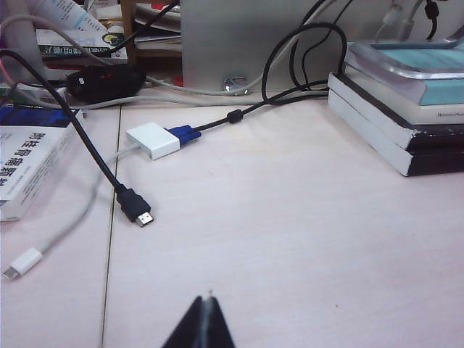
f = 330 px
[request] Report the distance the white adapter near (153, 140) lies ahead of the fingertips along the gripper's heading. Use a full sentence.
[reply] The remaining forward travel before the fingers are even with the white adapter near (153, 140) is 29.6 cm.
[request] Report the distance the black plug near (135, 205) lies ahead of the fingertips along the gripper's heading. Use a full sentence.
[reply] The remaining forward travel before the fingers are even with the black plug near (135, 205) is 18.2 cm.
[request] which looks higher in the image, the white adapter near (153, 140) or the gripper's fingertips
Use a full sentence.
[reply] The white adapter near (153, 140) is higher in the image.
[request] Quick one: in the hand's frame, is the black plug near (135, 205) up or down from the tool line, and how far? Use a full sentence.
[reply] The gripper's vertical error to the black plug near (135, 205), expressed in its own frame, is 8.9 cm down.
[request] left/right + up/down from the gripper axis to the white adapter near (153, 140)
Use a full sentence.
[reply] The sideways and vertical offset from the gripper's axis to the white adapter near (153, 140) is 9.4 cm to the left and 7.4 cm down.
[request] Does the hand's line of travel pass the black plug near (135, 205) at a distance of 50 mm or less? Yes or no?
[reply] no
